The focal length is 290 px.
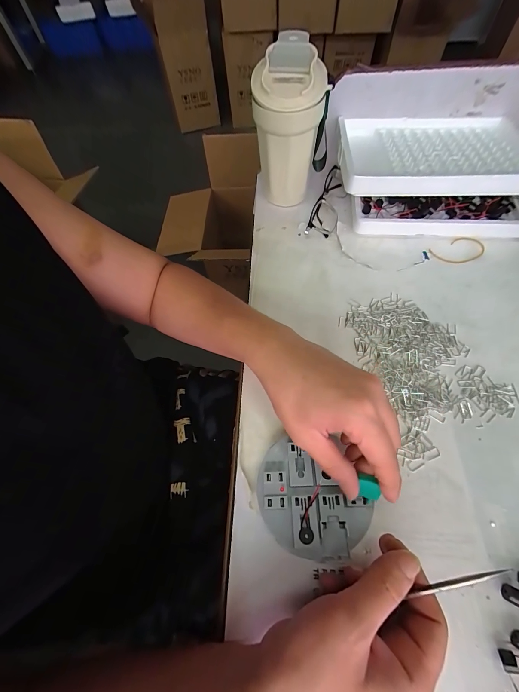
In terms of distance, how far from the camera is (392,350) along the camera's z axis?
0.333m

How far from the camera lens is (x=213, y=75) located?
5.086 feet

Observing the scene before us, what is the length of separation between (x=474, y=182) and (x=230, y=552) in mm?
479

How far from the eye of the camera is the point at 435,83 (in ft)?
1.310

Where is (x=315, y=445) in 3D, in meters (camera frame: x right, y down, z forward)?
(0.043, 0.077, 0.221)

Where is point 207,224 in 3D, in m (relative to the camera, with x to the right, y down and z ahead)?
(-0.184, -0.433, 1.020)

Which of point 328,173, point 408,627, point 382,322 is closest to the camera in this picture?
point 408,627

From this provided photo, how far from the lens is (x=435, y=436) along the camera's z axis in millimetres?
289

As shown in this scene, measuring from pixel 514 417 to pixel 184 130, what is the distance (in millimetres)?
2281

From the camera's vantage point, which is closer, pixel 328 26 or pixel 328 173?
pixel 328 173

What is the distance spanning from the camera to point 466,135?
16.13 inches

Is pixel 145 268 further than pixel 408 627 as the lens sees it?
Yes

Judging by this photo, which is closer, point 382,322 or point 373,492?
point 373,492

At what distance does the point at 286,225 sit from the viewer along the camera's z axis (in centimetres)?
43.7

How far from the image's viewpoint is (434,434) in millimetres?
290

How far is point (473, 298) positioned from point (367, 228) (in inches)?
6.44

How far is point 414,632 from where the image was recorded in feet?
0.585

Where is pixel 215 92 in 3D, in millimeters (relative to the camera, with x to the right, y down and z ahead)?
(-250, -1424, 1612)

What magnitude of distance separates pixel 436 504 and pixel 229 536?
191mm

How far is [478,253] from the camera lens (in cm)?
39.6

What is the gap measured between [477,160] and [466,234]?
3.52 inches

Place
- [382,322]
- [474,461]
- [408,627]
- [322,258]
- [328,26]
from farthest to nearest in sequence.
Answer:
[328,26]
[322,258]
[382,322]
[474,461]
[408,627]

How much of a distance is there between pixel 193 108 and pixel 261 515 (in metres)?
2.205
